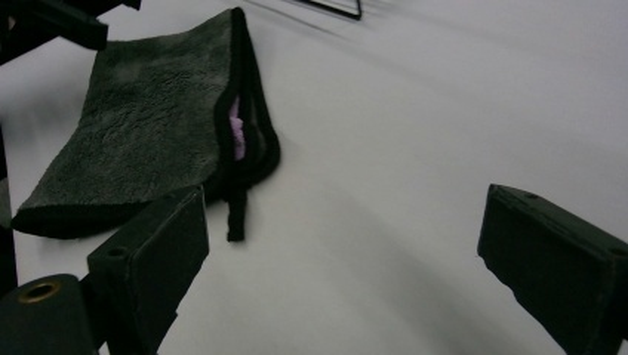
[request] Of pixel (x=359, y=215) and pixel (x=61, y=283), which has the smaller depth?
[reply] It's pixel (x=61, y=283).
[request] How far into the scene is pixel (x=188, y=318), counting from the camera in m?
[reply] Close to 0.158 m.
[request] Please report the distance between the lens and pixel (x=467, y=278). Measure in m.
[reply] About 0.138 m.
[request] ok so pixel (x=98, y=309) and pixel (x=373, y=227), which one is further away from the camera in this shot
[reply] Pixel (x=373, y=227), I'd say.
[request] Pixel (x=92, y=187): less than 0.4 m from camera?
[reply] Yes.
